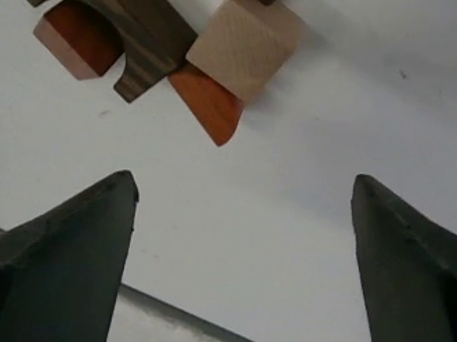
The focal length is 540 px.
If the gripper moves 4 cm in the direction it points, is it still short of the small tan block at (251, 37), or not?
Yes

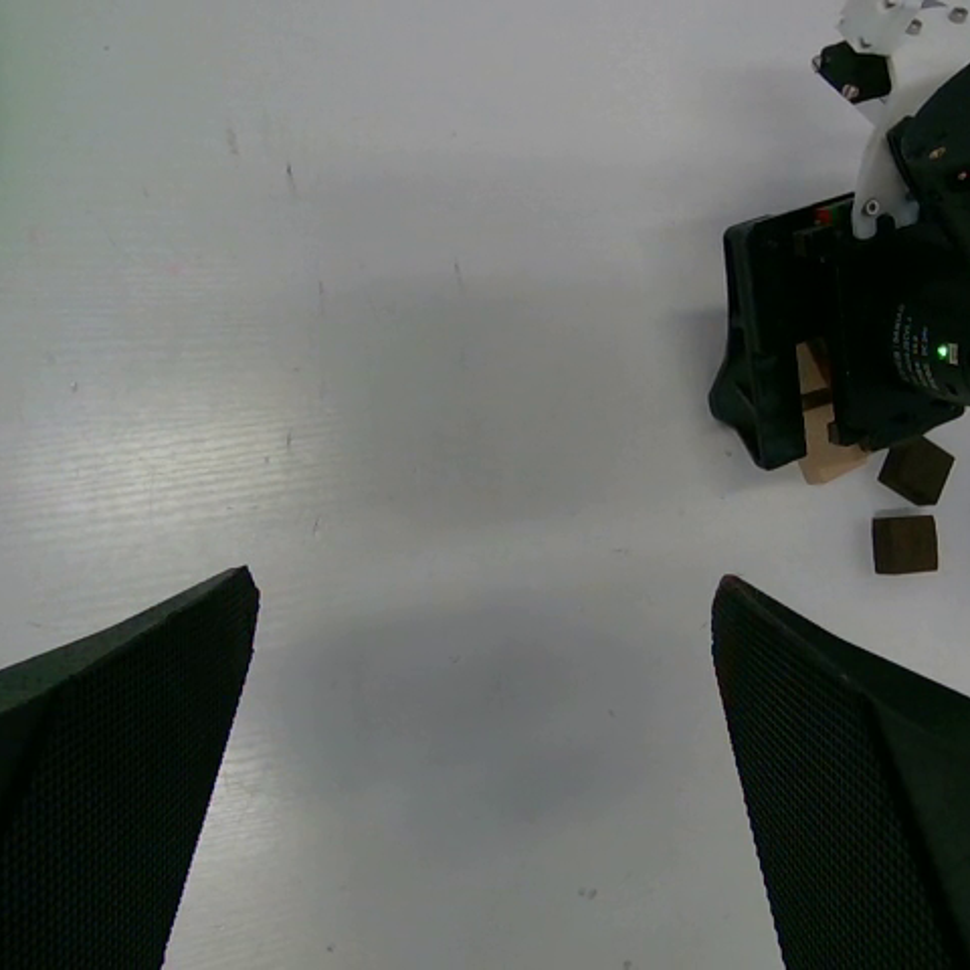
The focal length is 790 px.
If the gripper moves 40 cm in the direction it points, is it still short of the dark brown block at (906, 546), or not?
No

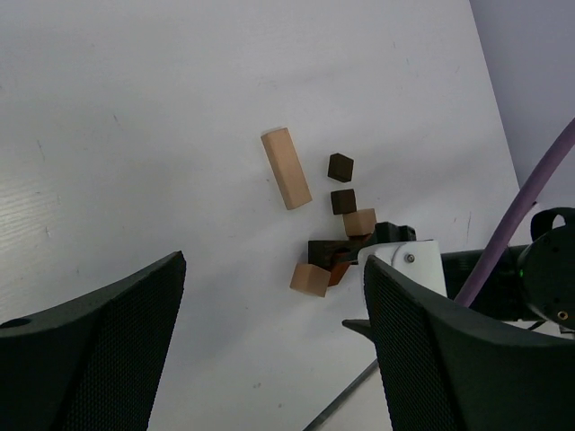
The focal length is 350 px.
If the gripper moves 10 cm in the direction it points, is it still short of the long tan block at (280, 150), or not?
Yes

